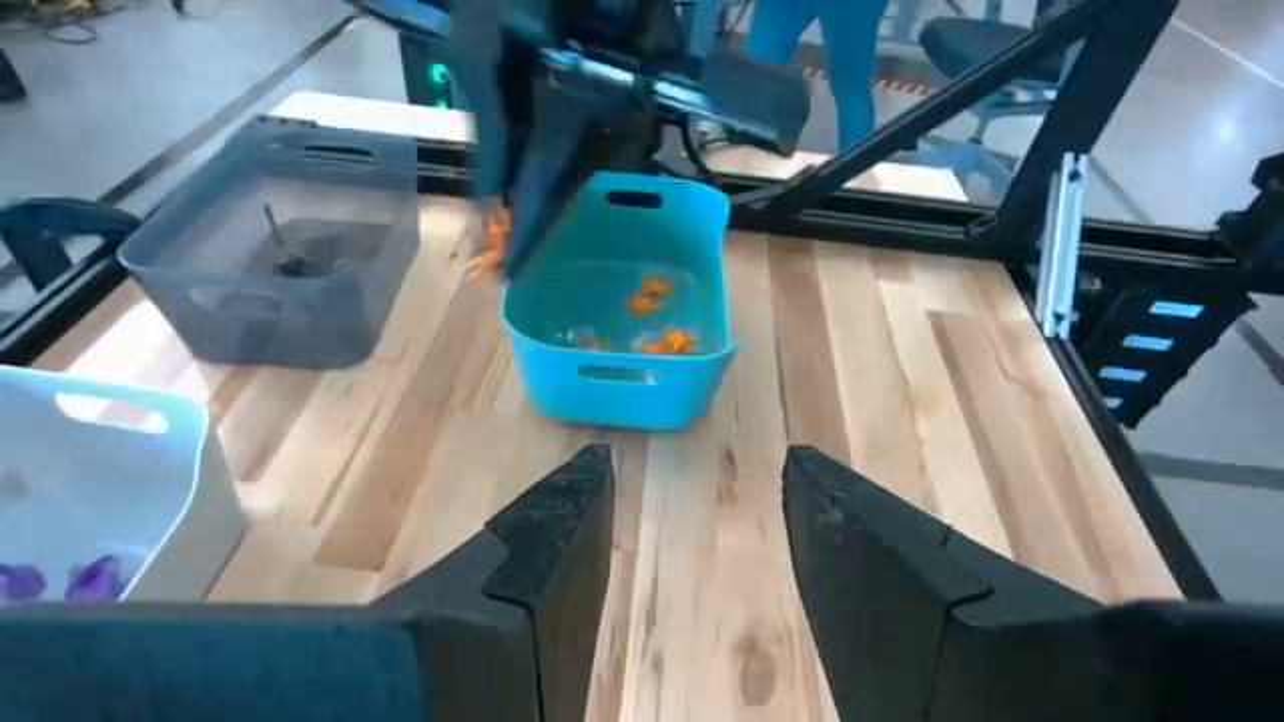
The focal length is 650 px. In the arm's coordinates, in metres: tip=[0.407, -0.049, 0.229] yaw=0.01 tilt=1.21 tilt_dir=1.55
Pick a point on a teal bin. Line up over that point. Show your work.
Teal bin: pixel (638, 231)
Going straight down, the gripper lands: below the picture
Error right in the picture ~ -0.003 m
Error up in the picture ~ 0.410 m
Picture right, in the arm's axes = (cos(yaw), sin(yaw)) = (cos(0.01), sin(0.01)) = (1.000, 0.010)
Picture up, in the arm's axes = (-sin(yaw), cos(yaw)) = (-0.010, 1.000)
Move = error right * picture right + error up * picture up = -0.003 * (1.000, 0.010) + 0.410 * (-0.010, 1.000) = (-0.007, 0.410) m
New position = tip + move = (0.407, -0.049) + (-0.007, 0.410) = (0.400, 0.361) m
Distance to move = sqrt((-0.007)**2 + 0.410**2) = 0.410 m
Lined up already (within 0.02 m)? 0.410 >= 0.02, so no
